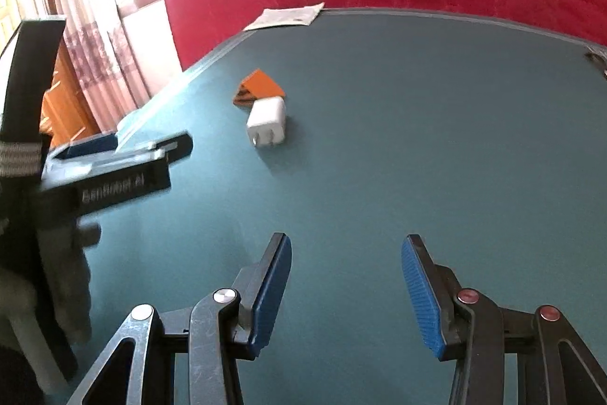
(1) For grasp planning: is the width of the white charger less than 0.082 m?
Solution: yep
(2) The orange block located at column 255, row 87 needs to end up where the white charger located at column 266, row 123 is; how far left/right, up/down and forward/back should it go by the camera's axes?
Solution: right: 0.029 m / down: 0.048 m / back: 0.057 m
